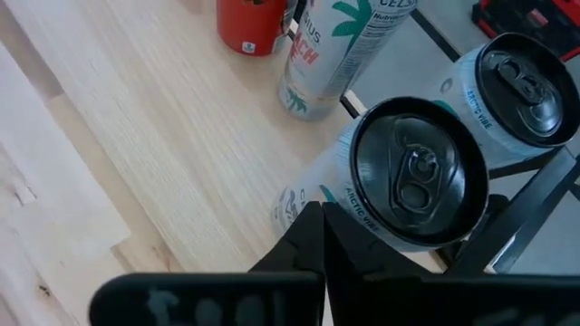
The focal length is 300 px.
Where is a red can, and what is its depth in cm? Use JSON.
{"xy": [255, 21], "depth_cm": 22.9}
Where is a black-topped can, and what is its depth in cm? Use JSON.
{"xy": [506, 89], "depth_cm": 12.8}
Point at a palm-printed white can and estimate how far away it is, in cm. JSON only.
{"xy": [347, 27], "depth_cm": 16.2}
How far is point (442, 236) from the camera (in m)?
0.10
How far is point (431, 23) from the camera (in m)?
1.62
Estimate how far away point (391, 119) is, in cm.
10.9
